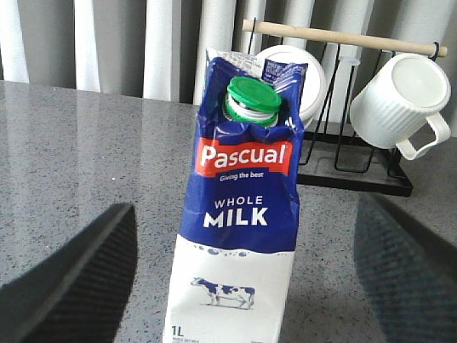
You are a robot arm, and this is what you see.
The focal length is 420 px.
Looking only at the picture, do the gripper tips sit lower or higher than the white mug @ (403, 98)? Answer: lower
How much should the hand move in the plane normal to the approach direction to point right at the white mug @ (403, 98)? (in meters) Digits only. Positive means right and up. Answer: 0.159, -0.059
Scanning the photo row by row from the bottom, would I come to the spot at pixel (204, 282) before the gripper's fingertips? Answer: yes
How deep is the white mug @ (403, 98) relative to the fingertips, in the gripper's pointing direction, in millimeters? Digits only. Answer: 319
